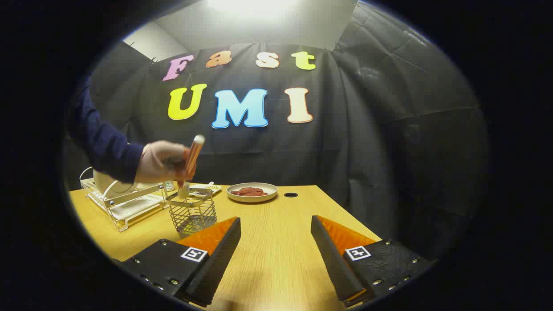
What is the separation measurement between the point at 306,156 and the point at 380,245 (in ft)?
2.723

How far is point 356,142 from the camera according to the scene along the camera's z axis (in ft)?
2.600

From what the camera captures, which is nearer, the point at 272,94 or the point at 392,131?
the point at 392,131

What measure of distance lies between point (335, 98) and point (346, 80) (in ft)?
0.655

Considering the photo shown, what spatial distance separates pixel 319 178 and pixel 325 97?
636 mm

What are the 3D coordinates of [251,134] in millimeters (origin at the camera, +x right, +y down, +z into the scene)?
(-151, -148, 861)

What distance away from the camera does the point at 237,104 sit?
866 millimetres

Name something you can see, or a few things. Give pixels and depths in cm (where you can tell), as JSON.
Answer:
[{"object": "small wire mesh basket", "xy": [193, 214]}, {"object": "white wire dish rack", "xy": [123, 202]}, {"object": "shallow beige dish", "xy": [252, 192], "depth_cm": 52.6}, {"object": "dark blue sleeve", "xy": [103, 140]}, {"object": "orange-handled spoon", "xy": [190, 162]}, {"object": "small pale tray", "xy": [213, 187]}]

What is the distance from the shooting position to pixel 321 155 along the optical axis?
0.885m

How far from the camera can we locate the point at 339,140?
89.1 cm

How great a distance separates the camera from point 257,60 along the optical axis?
2.954 ft

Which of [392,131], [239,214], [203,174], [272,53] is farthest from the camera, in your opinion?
[272,53]

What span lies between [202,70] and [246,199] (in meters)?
1.141

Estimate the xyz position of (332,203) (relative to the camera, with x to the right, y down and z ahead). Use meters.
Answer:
(0.186, 0.182, 0.430)

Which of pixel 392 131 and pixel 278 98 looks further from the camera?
pixel 278 98

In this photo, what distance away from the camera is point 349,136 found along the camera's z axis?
84.7cm

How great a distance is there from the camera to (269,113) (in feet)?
2.887

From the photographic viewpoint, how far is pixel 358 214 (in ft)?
2.333
